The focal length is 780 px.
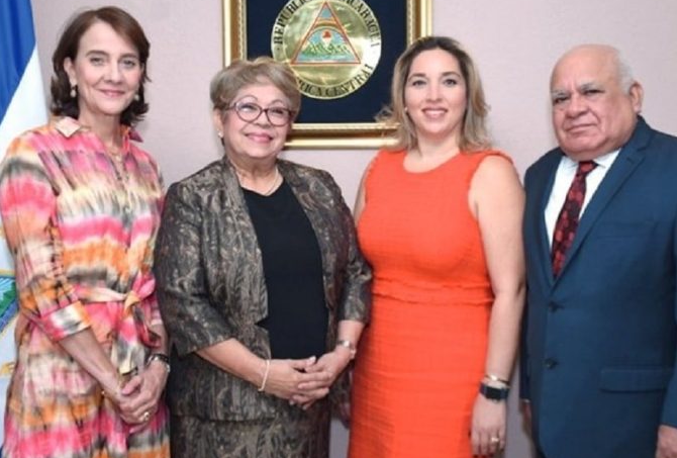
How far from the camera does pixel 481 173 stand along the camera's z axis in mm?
2129

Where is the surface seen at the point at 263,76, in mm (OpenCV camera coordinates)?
(-201, -408, 2080)

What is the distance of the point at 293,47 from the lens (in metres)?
2.73

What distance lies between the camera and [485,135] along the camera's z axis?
2.23 meters

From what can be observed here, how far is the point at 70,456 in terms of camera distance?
1.93 metres

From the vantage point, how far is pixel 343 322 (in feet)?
7.03

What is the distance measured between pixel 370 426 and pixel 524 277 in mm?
602

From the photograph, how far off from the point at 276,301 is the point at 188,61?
113cm

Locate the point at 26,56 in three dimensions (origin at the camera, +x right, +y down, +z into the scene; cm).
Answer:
(-96, -53, 241)

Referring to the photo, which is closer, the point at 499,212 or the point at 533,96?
the point at 499,212

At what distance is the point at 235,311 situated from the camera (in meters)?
2.01

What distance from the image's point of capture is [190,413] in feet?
6.73

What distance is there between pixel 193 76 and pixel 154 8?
0.90ft

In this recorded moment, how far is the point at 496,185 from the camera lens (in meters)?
2.11

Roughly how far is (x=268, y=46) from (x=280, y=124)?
2.46 feet

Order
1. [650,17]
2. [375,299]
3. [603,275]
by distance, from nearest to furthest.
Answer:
[603,275] < [375,299] < [650,17]

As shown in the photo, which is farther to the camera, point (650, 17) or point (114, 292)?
point (650, 17)

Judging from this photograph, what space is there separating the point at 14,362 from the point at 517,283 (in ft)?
4.89

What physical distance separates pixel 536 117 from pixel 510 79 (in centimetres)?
16

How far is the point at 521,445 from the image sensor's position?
9.12 feet

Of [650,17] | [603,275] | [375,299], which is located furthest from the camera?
[650,17]

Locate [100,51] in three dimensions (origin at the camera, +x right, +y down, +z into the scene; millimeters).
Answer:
(-616, -461, 2023)
